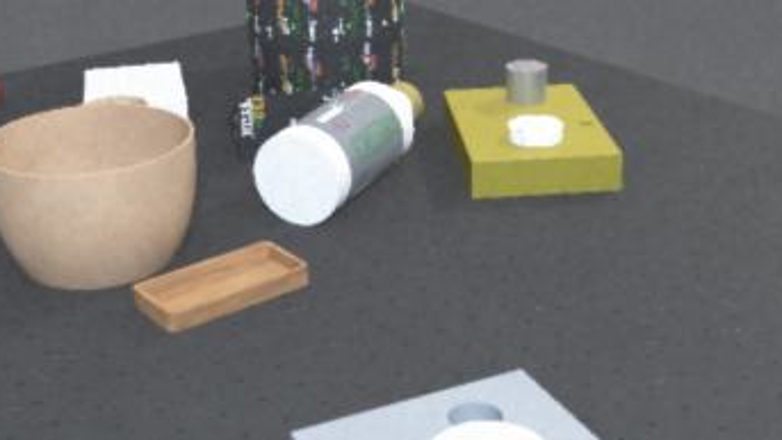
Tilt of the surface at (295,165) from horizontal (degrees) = 90
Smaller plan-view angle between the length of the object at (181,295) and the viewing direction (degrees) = 53
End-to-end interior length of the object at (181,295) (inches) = 3.2
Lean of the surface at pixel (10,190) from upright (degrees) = 2
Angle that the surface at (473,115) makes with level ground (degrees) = 0
